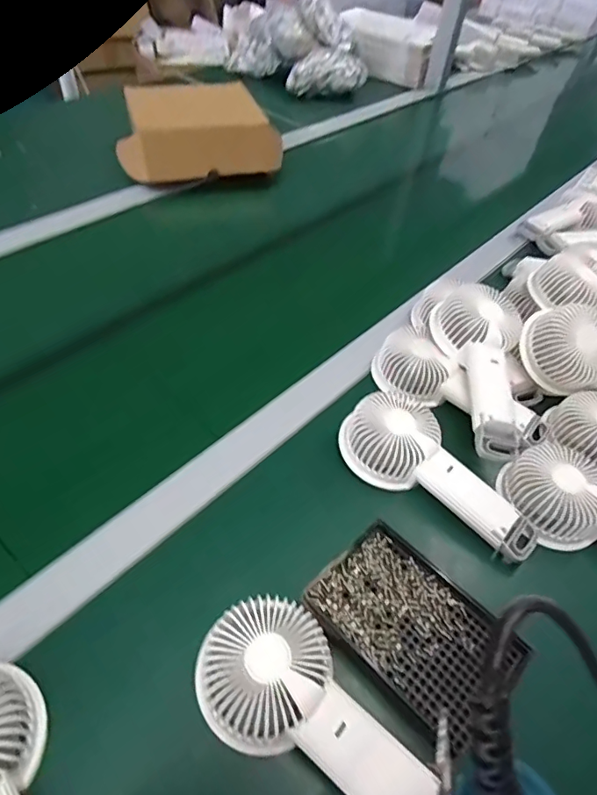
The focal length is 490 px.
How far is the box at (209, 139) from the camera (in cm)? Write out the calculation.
Edge pixels: (116, 146), (281, 140)
Real size ~ 26.1 cm
Size in pixels = sqrt((281 - 116)**2 + (146 - 140)**2) = 165 px
Distance = focal length * real size / size in pixels = 490 * 26.1 / 165 = 77.5 cm
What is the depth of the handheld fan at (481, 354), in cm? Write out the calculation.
Edge pixels: (453, 290), (517, 453)
Real size ~ 17.0 cm
Size in pixels = sqrt((517 - 453)**2 + (453 - 290)**2) = 175 px
Distance = focal length * real size / size in pixels = 490 * 17.0 / 175 = 47.6 cm
